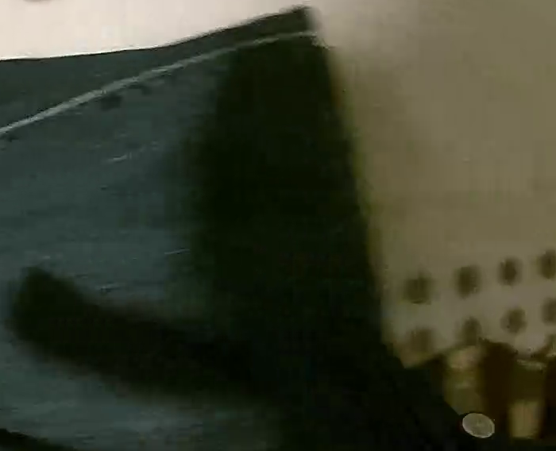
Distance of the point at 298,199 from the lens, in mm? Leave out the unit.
151
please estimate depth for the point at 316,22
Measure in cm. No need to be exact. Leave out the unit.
17
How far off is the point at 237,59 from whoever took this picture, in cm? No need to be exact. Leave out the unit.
15
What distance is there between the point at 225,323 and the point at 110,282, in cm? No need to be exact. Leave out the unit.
4
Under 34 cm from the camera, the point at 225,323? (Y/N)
Y
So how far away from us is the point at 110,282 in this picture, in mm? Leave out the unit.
146
